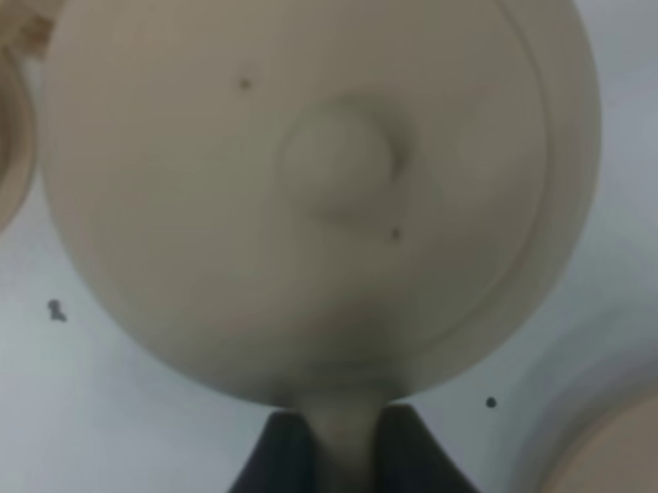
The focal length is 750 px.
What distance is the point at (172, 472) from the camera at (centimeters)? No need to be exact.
20
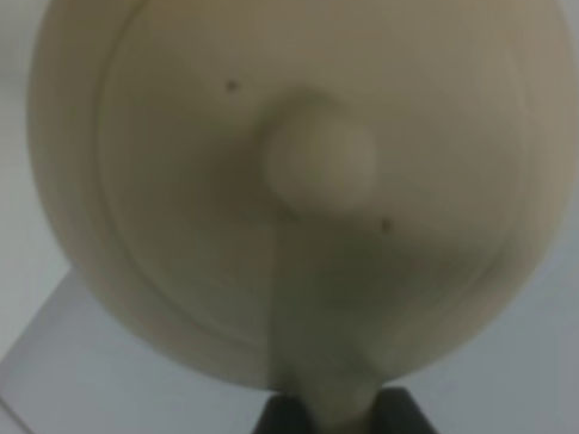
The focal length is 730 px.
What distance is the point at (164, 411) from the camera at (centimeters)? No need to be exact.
40
